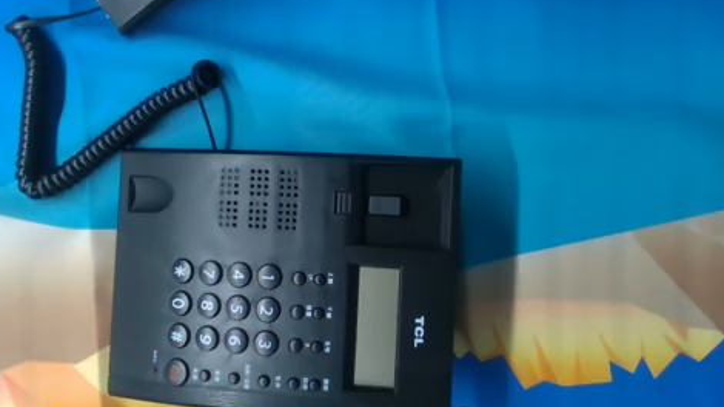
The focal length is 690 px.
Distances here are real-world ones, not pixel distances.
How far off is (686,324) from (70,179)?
1.246 ft

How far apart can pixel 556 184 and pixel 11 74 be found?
1.096 feet

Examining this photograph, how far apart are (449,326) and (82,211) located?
227 mm

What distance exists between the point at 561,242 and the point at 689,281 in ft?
0.268

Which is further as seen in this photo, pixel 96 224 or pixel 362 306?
pixel 96 224

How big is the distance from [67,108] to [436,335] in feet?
0.837

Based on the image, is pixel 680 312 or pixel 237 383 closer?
pixel 237 383

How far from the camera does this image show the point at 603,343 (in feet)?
1.390

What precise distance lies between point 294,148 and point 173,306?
0.382 feet

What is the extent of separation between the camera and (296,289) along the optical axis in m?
0.379

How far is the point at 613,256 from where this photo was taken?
42.5 centimetres

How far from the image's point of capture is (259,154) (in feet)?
1.270

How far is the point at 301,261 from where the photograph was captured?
0.380 meters

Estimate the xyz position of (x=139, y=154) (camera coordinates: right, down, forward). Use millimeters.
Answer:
(-130, -28, 407)

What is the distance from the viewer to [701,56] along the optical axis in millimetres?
429

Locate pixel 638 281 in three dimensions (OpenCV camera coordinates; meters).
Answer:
(0.169, 0.048, 0.425)

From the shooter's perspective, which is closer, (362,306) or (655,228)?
(362,306)

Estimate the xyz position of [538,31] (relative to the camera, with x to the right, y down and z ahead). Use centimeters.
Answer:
(10.7, -10.4, 42.7)

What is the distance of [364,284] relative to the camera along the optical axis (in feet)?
1.238

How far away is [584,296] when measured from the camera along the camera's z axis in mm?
424

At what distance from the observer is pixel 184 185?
40.0 cm
